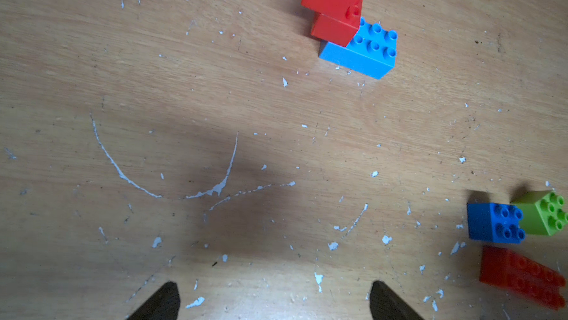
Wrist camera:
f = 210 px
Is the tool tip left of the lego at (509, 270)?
yes
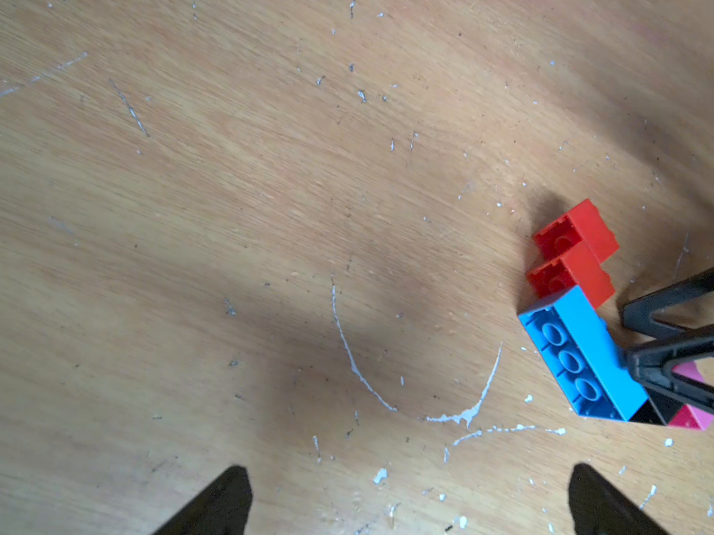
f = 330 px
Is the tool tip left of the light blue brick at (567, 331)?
yes
